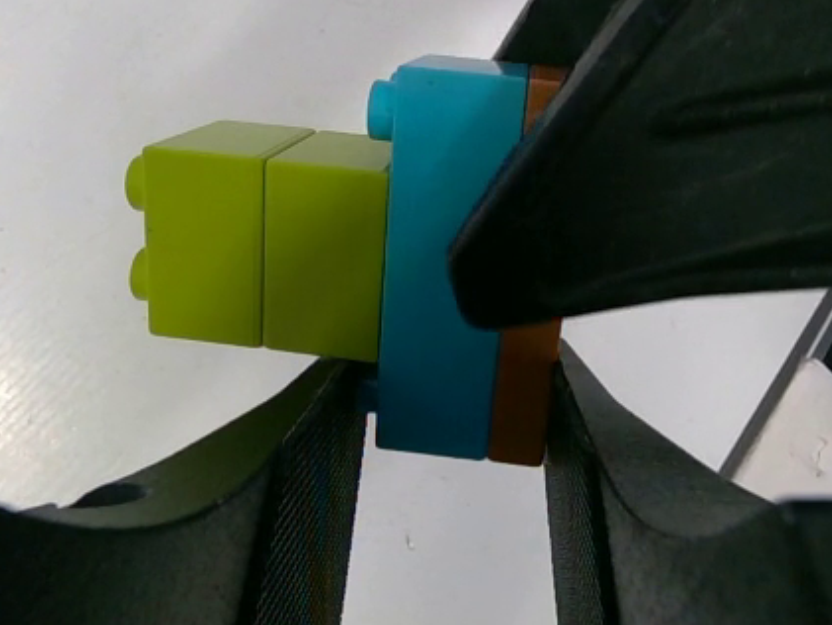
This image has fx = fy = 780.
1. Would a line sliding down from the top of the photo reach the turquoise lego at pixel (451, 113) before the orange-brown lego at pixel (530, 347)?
yes
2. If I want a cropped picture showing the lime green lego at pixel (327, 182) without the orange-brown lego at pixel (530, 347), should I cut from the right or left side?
right
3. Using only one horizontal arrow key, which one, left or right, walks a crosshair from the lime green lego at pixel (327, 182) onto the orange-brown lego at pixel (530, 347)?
right
